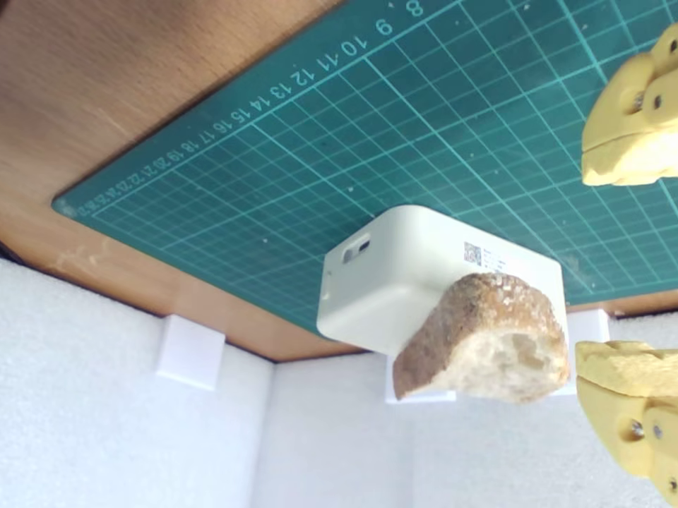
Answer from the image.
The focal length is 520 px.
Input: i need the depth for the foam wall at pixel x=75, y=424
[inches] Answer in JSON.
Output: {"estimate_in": 18.5}
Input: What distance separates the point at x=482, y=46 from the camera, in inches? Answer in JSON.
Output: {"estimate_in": 8.3}
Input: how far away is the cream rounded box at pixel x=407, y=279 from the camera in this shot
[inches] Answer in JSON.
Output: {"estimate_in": 11.6}
